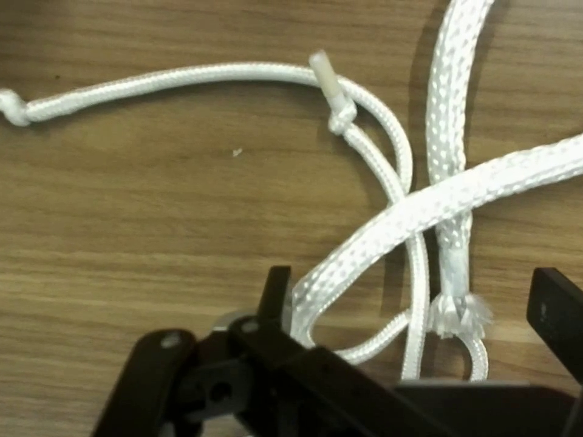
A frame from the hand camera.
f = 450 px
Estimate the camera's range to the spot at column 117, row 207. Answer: 0.19 meters
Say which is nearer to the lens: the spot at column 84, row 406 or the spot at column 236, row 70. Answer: the spot at column 236, row 70
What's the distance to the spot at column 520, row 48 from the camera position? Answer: 0.16 meters
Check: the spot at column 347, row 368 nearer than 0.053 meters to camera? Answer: no
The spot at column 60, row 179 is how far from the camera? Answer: 0.19 meters
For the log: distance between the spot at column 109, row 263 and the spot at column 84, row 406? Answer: 0.08 meters
